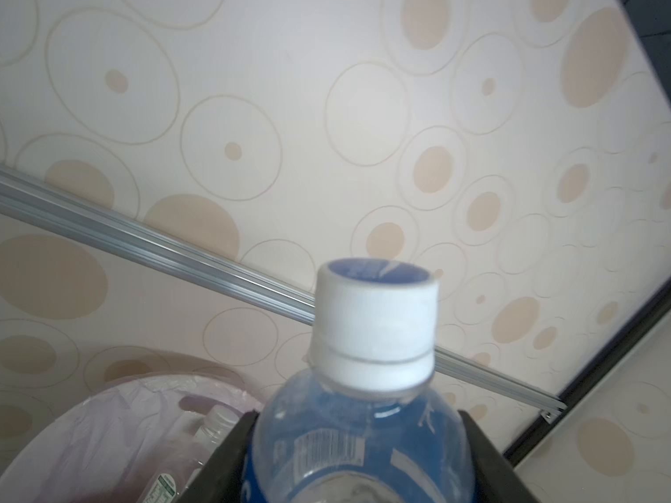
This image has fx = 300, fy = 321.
Quick one: gripper-relative move to the bottle at (179, 469), all three components (mm)? Answer: 212mm to the left, 293mm down, 157mm forward.
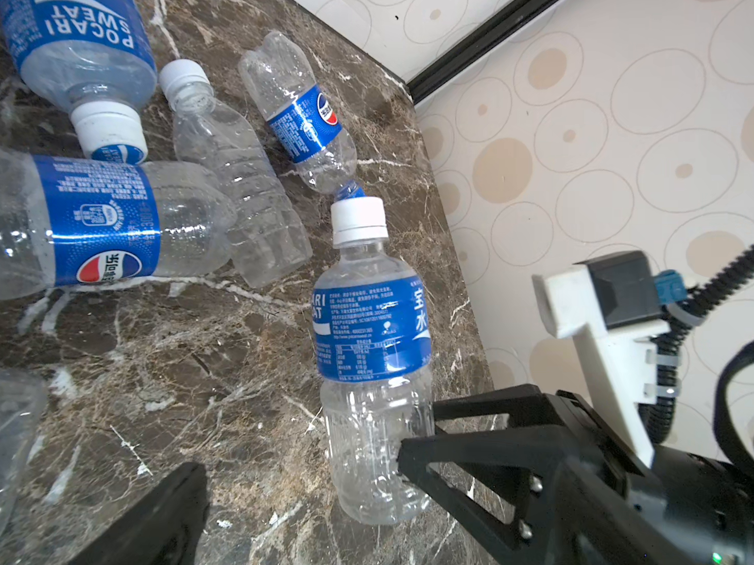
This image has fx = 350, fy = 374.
Quick one: gripper-relative move to the Pepsi-labelled bottle at (5, 224), all three components (mm)? Answer: 144mm to the left, 47mm up, 71mm forward.
